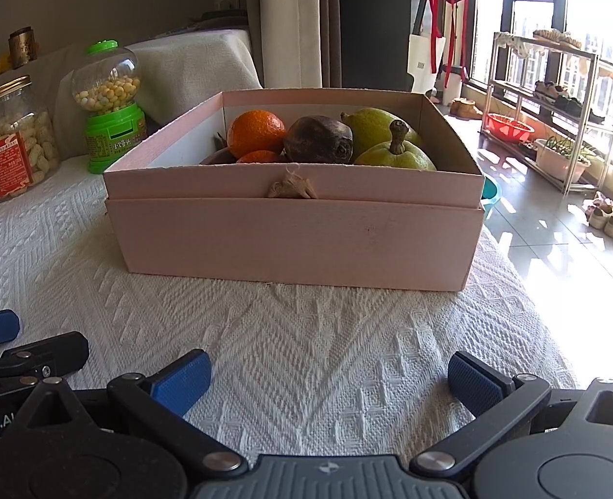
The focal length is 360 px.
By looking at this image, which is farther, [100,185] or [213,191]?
[100,185]

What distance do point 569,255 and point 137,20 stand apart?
1769 millimetres

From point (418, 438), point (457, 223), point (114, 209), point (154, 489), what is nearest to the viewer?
point (154, 489)

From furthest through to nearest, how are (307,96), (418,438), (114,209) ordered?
(307,96) > (114,209) > (418,438)

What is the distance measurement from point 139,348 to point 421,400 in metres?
0.133

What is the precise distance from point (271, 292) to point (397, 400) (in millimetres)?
88

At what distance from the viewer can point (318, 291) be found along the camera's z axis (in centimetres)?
18.9

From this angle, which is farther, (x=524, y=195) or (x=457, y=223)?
(x=524, y=195)

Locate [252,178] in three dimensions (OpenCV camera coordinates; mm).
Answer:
(-25, -32, 164)

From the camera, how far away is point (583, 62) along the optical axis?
1247 millimetres

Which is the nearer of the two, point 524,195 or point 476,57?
point 524,195

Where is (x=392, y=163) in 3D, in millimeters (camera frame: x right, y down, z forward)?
(43, -44, 177)

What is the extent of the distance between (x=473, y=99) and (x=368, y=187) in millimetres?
3185

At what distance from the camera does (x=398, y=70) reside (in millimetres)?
903

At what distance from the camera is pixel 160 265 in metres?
0.200

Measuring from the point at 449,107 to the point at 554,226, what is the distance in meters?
1.857

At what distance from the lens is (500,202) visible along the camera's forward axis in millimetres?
1406

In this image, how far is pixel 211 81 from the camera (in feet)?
1.193

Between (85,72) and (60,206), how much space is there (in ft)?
0.511

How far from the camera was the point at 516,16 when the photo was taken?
83.00 inches

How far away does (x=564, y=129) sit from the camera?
1719mm

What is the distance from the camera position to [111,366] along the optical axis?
151 millimetres

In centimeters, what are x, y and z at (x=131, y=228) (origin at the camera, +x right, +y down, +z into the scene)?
(-9.9, -1.3, 18.7)
